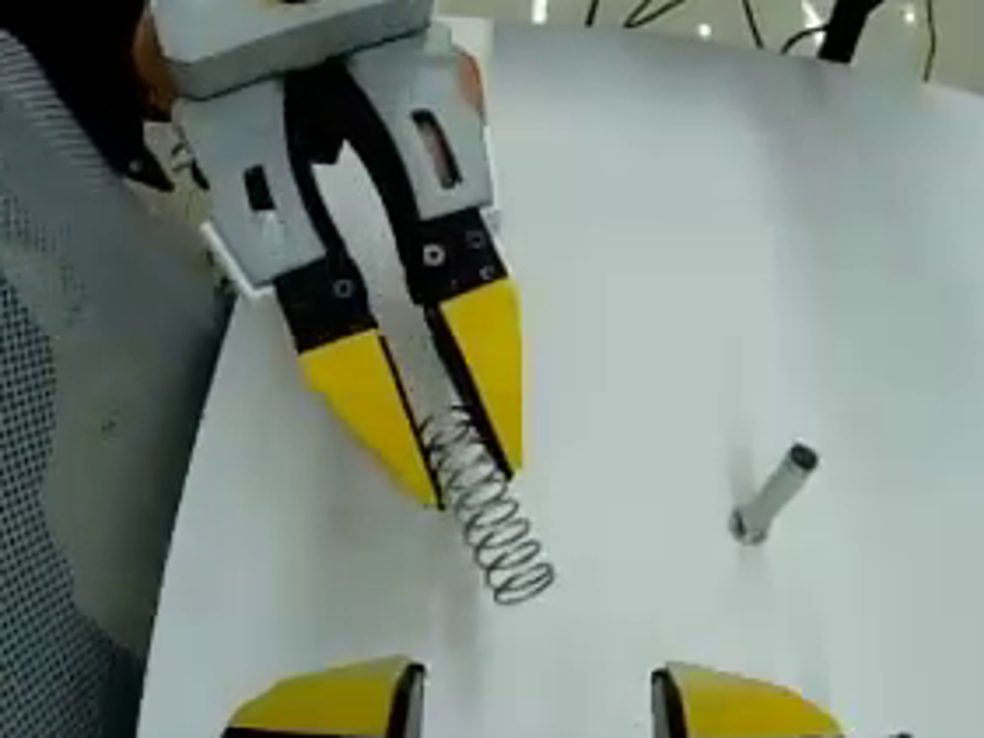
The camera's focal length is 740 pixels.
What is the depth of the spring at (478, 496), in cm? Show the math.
True size ≈ 5.3 cm
Edges: (436, 414), (531, 597)
Size in pixels = √((531 − 436)² + (597 − 414)²) = 206 px
Distance = focal length × true size / size in pixels = 740 × 5.3 / 206 = 19.0 cm
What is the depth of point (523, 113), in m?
0.436
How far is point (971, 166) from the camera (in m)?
0.459
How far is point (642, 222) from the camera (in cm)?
38.5
